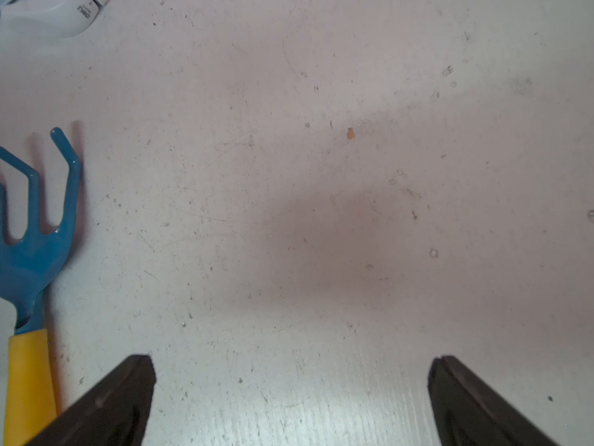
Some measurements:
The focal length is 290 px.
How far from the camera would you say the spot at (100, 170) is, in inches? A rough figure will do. The spot at (100, 170) sits about 8 in away.
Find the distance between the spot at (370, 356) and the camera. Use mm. 155 mm or so.
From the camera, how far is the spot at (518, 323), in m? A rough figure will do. Depth: 0.15 m.
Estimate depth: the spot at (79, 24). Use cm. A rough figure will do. It's 20 cm away.
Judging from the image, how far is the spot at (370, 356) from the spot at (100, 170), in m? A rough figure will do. I get 0.20 m.
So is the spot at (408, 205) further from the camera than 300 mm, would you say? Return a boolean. false
